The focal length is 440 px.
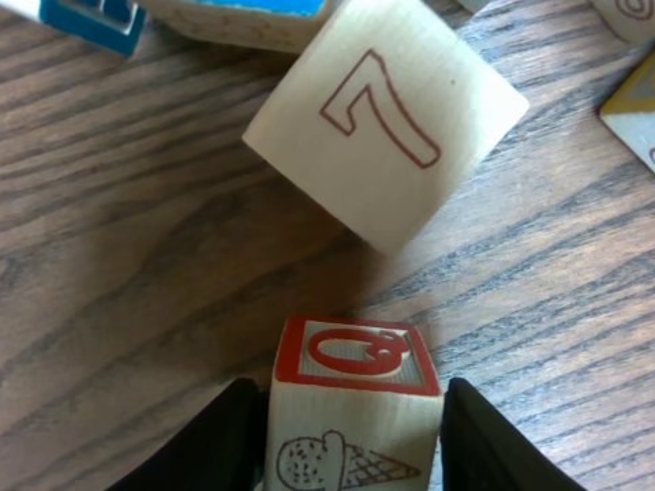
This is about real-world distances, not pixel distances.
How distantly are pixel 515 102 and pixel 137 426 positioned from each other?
0.364ft

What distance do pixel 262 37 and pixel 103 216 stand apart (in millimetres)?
53

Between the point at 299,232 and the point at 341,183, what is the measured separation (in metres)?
0.04

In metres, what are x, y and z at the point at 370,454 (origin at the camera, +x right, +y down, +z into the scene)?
(0.007, 0.035, 0.073)

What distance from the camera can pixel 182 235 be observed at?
0.10m

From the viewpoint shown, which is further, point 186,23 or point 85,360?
point 85,360

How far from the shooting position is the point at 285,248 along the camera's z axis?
99mm

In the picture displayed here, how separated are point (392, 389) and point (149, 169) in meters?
0.07

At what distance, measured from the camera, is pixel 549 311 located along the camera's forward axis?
10.1cm

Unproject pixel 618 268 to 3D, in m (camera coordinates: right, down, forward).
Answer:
(0.066, 0.005, 0.098)

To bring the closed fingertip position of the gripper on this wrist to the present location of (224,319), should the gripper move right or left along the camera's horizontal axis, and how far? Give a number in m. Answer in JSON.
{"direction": "left", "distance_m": 0.025}

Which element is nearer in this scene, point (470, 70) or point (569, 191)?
point (470, 70)

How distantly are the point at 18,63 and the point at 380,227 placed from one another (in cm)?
8.4

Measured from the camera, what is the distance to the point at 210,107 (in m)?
0.09

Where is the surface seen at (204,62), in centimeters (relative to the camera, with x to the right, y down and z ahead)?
(-2.5, -3.7, 9.0)

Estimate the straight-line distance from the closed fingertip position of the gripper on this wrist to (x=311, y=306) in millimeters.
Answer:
22

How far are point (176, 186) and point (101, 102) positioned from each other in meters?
0.02

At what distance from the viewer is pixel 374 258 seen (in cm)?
9.9

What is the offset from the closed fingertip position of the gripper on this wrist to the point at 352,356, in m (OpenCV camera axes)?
(0.003, -0.013, -0.012)

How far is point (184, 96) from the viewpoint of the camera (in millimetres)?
92

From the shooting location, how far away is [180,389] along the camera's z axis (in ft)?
0.36

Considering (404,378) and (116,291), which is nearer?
(404,378)

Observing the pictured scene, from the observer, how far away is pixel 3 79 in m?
0.09

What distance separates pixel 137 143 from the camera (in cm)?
9.5

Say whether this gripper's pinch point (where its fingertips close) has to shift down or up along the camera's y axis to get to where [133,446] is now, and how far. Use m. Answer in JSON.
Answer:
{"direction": "down", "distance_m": 0.017}
